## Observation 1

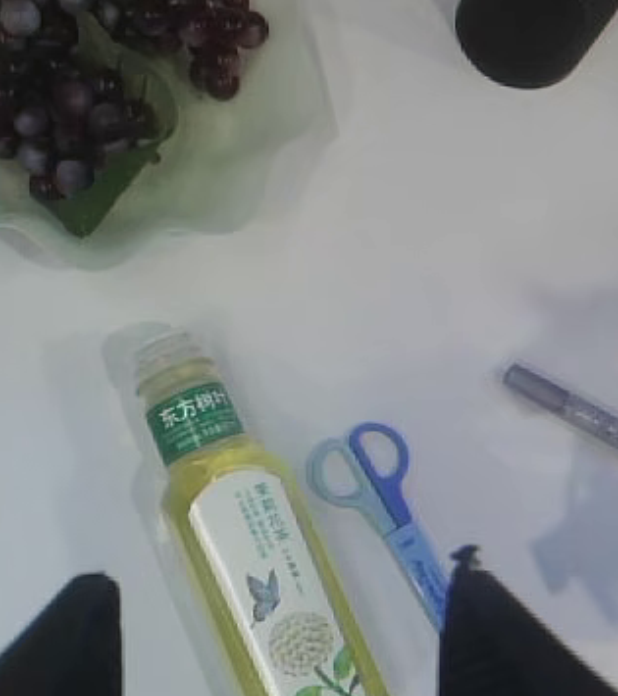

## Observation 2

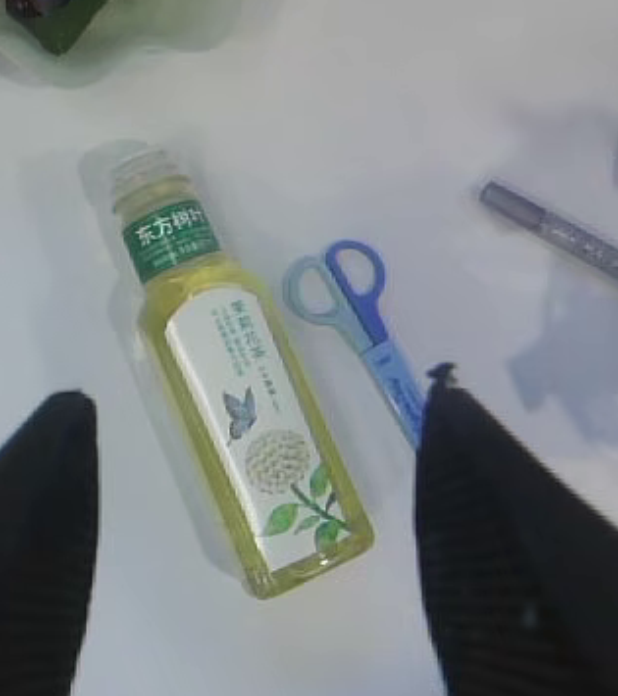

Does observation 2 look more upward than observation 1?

no

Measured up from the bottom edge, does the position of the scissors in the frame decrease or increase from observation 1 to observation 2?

increase

